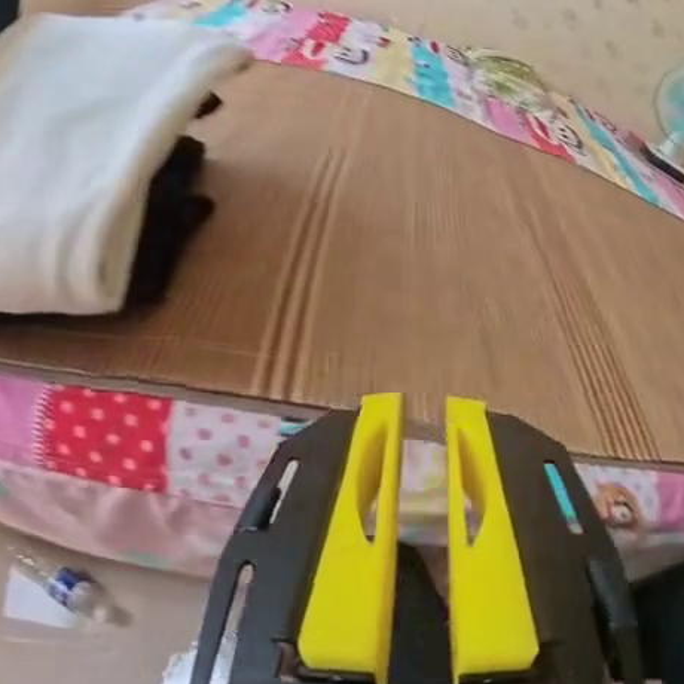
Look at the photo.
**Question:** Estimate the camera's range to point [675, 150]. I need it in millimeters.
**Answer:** Point [675, 150] sits about 1448 mm away.

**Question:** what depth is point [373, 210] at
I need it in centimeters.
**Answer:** 60.8 cm, roughly.

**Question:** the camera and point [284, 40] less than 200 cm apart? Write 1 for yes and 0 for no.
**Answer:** 1

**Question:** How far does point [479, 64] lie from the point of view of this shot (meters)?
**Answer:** 1.430 m from the camera.

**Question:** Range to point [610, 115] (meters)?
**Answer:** About 1.633 m.

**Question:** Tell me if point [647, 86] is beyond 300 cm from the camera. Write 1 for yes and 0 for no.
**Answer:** 0

